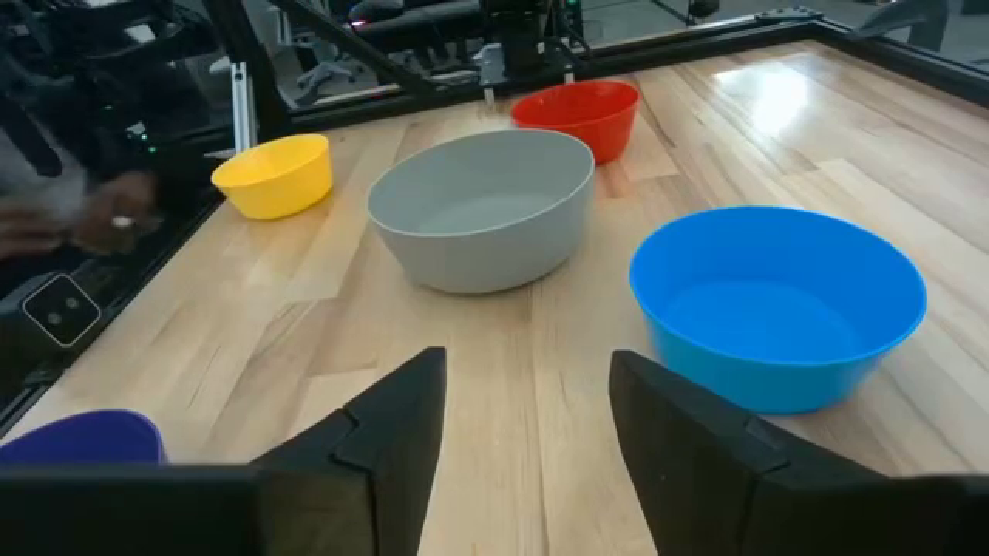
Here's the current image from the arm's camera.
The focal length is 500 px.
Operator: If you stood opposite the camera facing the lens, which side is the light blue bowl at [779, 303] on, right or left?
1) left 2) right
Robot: 1
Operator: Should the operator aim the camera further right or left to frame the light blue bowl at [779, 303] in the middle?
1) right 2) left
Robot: 1
